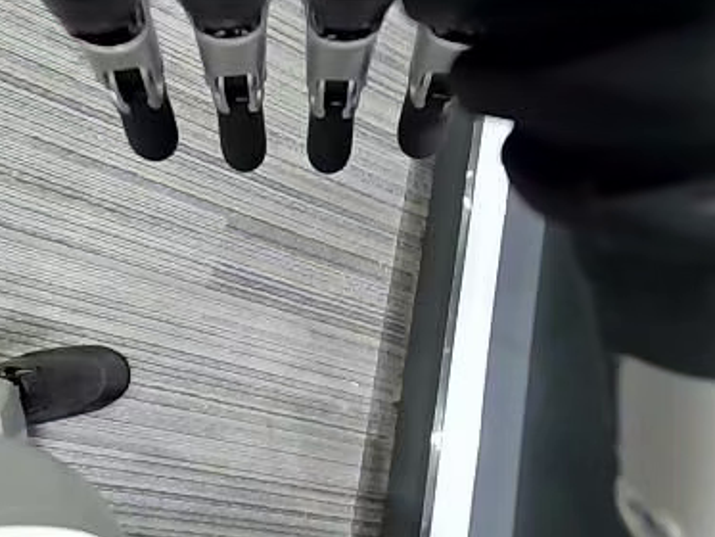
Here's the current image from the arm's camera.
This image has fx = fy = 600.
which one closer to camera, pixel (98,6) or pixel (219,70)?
pixel (98,6)
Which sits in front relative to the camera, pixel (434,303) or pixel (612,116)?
pixel (612,116)
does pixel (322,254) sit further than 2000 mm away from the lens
No
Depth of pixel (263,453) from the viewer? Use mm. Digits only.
662
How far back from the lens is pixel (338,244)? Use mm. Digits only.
751
